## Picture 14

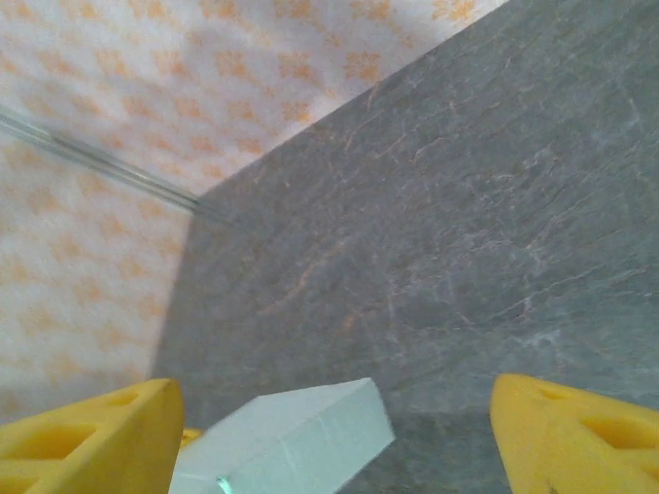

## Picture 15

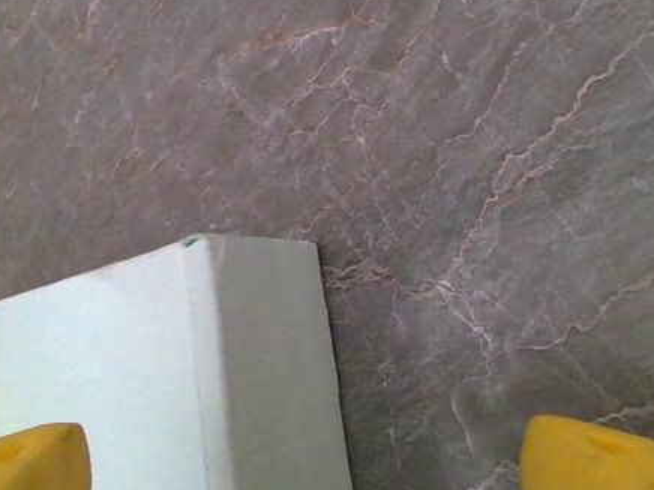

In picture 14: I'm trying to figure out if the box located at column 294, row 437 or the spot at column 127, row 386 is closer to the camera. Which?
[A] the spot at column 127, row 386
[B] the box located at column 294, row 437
B
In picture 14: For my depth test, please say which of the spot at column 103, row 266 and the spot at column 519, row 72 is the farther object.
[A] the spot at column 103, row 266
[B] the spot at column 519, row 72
A
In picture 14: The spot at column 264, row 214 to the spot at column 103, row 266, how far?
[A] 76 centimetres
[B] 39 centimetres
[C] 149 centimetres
B
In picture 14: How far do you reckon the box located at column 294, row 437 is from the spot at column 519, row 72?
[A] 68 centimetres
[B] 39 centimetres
B
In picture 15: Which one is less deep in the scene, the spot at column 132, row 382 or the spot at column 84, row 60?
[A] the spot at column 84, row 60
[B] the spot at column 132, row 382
B
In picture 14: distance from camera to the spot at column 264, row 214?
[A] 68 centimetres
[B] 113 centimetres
A
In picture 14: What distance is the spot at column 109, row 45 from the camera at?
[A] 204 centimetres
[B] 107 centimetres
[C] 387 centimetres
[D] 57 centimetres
D
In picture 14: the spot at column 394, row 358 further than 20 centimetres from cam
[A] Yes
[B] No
A
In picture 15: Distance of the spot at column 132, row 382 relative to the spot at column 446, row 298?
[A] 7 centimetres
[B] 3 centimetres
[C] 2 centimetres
A
